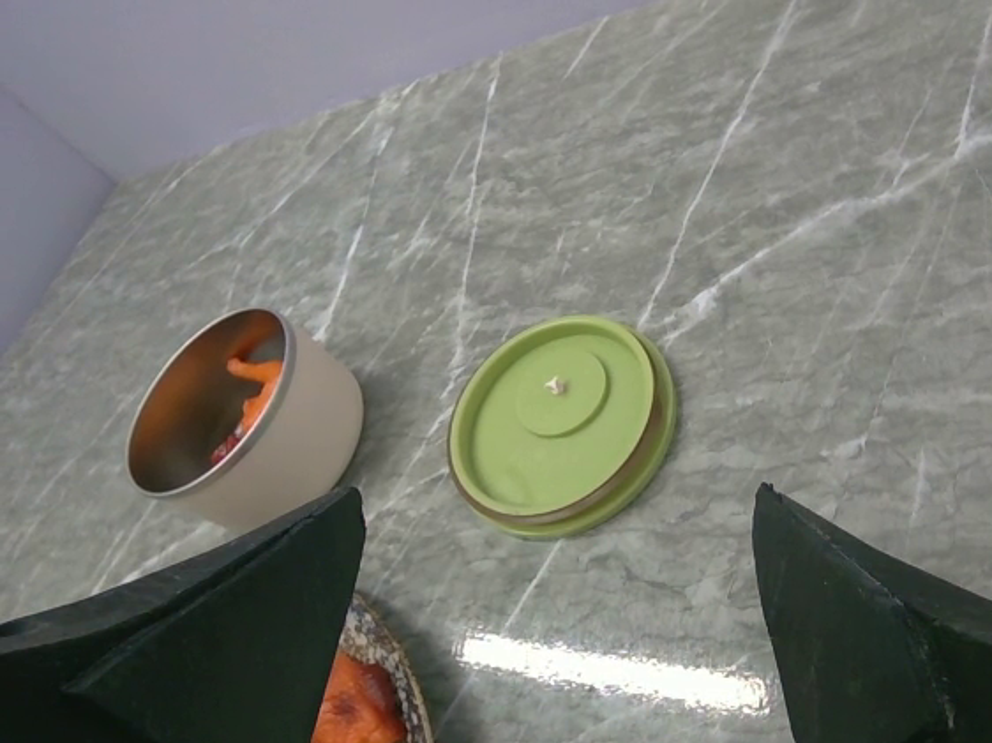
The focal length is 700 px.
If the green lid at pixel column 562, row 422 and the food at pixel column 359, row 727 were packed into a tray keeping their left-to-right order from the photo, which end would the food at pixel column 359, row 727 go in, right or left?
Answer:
Left
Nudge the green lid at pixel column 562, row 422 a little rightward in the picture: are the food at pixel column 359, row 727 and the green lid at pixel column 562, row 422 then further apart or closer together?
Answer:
Further apart
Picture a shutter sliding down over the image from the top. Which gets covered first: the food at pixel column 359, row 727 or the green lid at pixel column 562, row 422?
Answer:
The green lid
